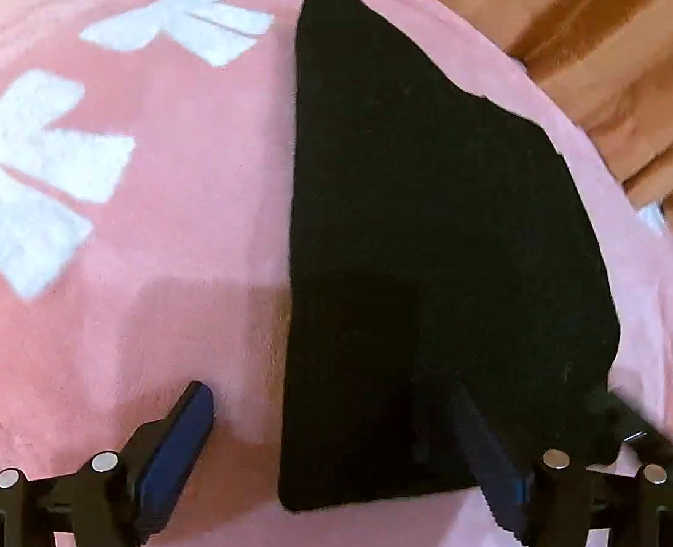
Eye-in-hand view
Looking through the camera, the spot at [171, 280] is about 115 millimetres away.
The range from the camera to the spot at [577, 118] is 367 millimetres.
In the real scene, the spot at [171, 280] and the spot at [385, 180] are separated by 82 millimetres, point to point.
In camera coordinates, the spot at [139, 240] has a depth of 115 millimetres.
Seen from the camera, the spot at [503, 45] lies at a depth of 330 millimetres.
